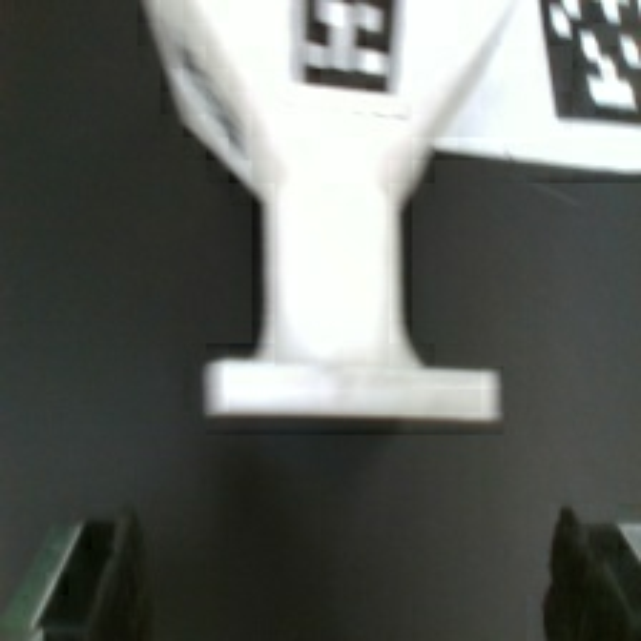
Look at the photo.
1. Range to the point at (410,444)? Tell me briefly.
It's roughly 14.5 cm from the lens.
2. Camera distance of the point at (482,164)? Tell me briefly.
17.2 cm.
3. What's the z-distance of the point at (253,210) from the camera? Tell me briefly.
15.6 cm.
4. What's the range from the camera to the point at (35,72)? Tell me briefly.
Its depth is about 15.7 cm.
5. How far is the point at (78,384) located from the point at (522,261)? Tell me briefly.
About 15.0 cm.
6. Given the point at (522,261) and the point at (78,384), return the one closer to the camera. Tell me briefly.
The closer one is the point at (78,384).
